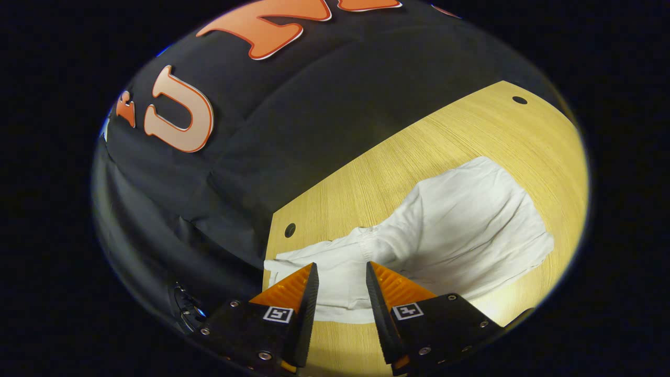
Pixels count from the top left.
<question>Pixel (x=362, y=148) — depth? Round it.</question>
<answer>45 centimeters</answer>
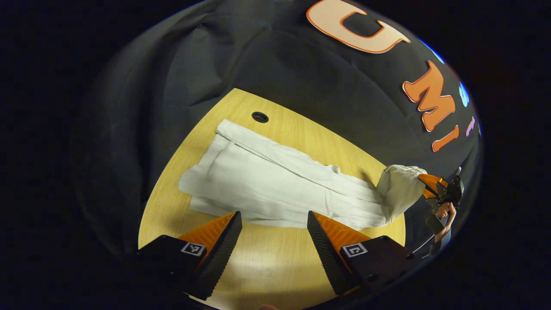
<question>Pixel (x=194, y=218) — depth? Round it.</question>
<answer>18 centimeters</answer>
